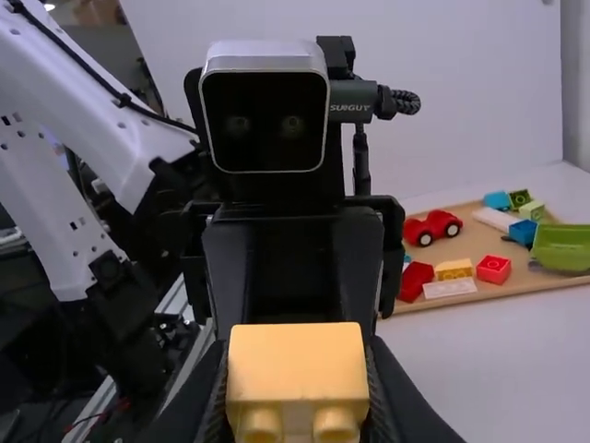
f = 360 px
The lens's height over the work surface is 33.2cm.
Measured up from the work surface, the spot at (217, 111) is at 32.8cm.
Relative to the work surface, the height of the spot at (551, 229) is 4.5cm.
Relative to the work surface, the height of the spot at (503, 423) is 0.0cm.
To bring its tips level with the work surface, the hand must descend 26.6cm.
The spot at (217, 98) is 33.2cm above the work surface.
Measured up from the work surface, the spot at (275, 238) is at 27.5cm.
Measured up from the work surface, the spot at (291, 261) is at 26.4cm.
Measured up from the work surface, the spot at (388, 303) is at 21.6cm.
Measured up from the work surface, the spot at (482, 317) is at 0.0cm.
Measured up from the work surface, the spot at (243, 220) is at 28.6cm.
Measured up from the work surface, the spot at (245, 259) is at 27.8cm.
